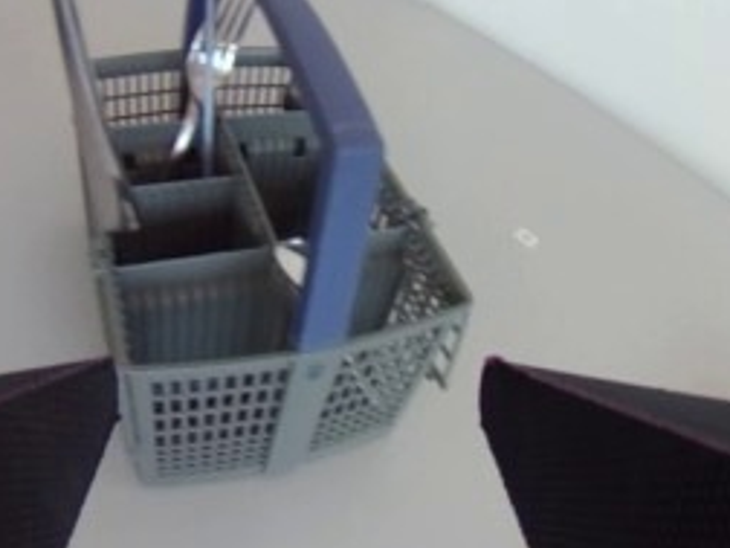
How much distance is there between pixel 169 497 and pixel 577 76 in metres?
0.621

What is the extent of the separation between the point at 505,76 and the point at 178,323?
527mm

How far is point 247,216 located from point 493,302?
0.212 meters

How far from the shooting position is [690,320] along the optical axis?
48.6 cm

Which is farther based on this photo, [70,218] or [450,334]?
[70,218]

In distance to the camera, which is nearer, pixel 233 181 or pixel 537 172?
pixel 233 181

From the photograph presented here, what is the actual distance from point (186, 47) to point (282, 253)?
6.03 inches

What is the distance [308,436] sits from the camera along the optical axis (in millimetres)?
303

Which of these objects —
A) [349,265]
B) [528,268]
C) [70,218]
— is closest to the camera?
[349,265]

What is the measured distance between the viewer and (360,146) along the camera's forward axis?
0.189 meters

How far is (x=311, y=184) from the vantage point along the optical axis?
388 millimetres

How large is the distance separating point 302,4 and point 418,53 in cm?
48.5

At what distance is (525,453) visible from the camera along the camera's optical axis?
94 millimetres

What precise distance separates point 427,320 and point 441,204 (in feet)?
0.843

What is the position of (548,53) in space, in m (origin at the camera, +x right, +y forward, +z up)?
(0.217, 0.714, 0.250)

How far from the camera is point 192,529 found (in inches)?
11.92

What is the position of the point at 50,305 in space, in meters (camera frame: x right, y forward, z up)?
(-0.190, 0.368, -0.023)

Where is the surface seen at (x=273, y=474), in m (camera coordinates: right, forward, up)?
(-0.045, 0.328, -0.104)

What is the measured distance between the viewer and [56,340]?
35.4 cm

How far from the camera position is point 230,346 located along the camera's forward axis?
29.7cm

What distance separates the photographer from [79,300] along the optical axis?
0.378 m

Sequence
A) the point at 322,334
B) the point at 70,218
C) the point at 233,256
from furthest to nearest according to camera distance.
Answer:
the point at 70,218 > the point at 233,256 > the point at 322,334

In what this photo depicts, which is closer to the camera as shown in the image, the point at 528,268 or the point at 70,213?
the point at 70,213
